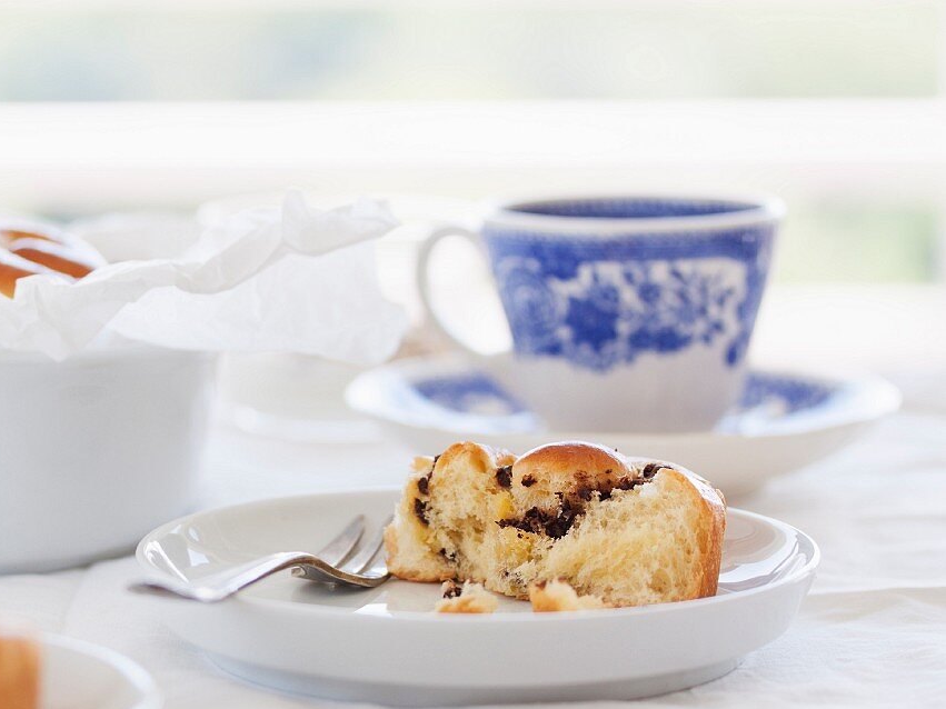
Which object has the greater depth, the blue and white teacup or the silver fork? Reply in plain English. The blue and white teacup is more distant.
Where along the depth axis is the bread crumb at (563, 598), counting from the camera? Reply in plain English. It's 20.1 inches away.
Width across the blue and white teacup, please. Reply in plain English. 2.9 inches, roughly.
What is the maximum extent of the white plate at (460, 647)? Reply in plain English. Somewhere around 5.3 inches.
Is the blue and white teacup the larger one, or is the bread crumb at (563, 598)? Reply in plain English. I think the blue and white teacup.
